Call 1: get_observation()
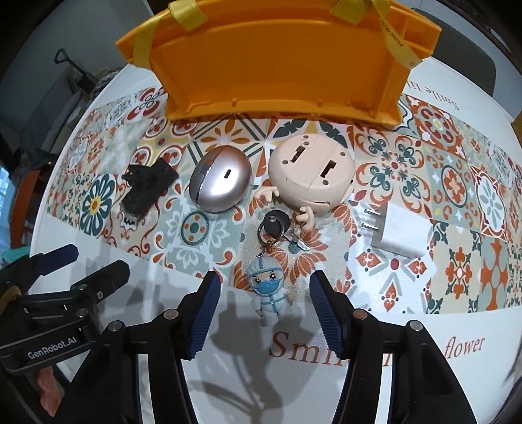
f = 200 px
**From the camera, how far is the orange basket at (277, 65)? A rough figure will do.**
Around 143 millimetres.

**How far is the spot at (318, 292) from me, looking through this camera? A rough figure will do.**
Roughly 102 millimetres.

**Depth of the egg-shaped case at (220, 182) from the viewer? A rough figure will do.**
157 millimetres, roughly.

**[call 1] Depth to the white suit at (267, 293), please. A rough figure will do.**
It's about 135 millimetres away.

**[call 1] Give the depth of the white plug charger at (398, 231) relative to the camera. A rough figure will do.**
Somewhere near 131 millimetres.

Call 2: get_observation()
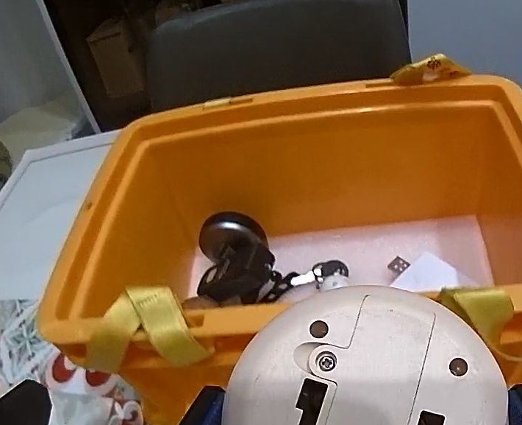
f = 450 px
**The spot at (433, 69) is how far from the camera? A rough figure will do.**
278 millimetres or so.

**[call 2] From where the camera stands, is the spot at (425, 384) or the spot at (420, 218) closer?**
That would be the spot at (425, 384).

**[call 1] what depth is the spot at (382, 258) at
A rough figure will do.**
About 149 millimetres.

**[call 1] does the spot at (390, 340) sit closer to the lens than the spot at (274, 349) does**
Yes.

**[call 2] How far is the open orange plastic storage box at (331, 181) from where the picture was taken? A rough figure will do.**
353 millimetres.

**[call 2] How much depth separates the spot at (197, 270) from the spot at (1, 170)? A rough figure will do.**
By about 796 millimetres.

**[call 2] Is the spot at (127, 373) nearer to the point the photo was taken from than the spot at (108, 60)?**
Yes.

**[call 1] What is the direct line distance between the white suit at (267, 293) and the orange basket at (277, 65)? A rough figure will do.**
Roughly 195 millimetres in a straight line.

